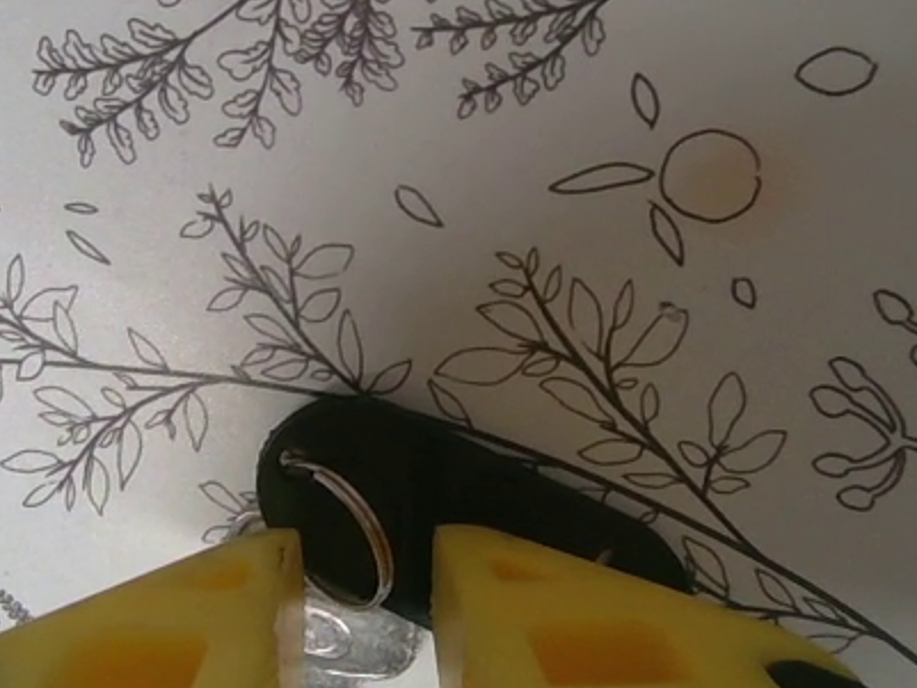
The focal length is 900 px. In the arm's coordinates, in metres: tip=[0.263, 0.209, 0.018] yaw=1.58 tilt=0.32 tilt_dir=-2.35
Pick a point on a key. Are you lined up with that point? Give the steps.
Key: at (469, 485)
Spot straight below the gripper: (371, 558)
Error right in the picture ≈ 0.010 m
Error up in the picture ≈ 0.008 m
Picture right, in the arm's axes = (cos(yaw), sin(yaw)) = (cos(1.58), sin(1.58)) = (-0.009, 1.000)
Picture up, in the arm's axes = (-sin(yaw), cos(yaw)) = (-1.000, -0.009)
Move = error right * picture right + error up * picture up = 0.010 * (-0.009, 1.000) + 0.008 * (-1.000, -0.009) = (-0.008, 0.010) m
Goal = tip + move = (0.263, 0.209) + (-0.008, 0.010) = (0.255, 0.219) m
Distance to move = sqrt((-0.008)^2 + 0.010^2) = 0.013 m
Lined up (within 0.02 m)? 0.013 < 0.02, so yes
